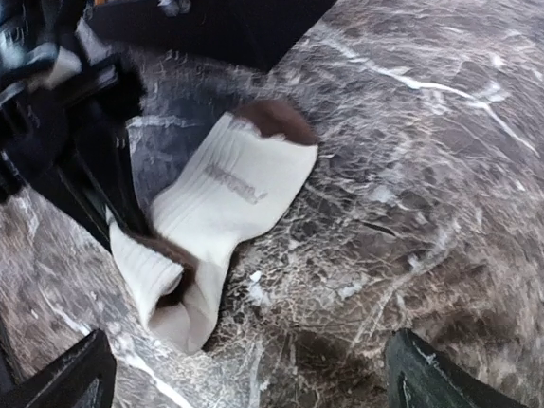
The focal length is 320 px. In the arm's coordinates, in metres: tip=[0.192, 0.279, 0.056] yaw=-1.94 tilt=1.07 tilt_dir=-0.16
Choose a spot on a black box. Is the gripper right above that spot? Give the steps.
Black box: pixel (245, 21)
Spot straight below the gripper: (289, 359)
Gap right in the image ≈ -0.001 m
Gap up in the image ≈ 0.197 m
Image right, in the arm's axes = (cos(yaw), sin(yaw)) = (cos(-1.94), sin(-1.94)) = (-0.361, -0.933)
Image up, in the arm's axes = (-sin(yaw), cos(yaw)) = (0.933, -0.361)
Move = gap right × image right + gap up × image up = -0.001 × (-0.361, -0.933) + 0.197 × (0.933, -0.361) = (0.184, -0.070) m
Goal = tip + move = (0.192, 0.279) + (0.184, -0.070) = (0.376, 0.209) m
Distance to move = √(0.184² + (-0.070)²) = 0.197 m
Lined up (within 0.02 m)? 0.197 ≥ 0.02, so no
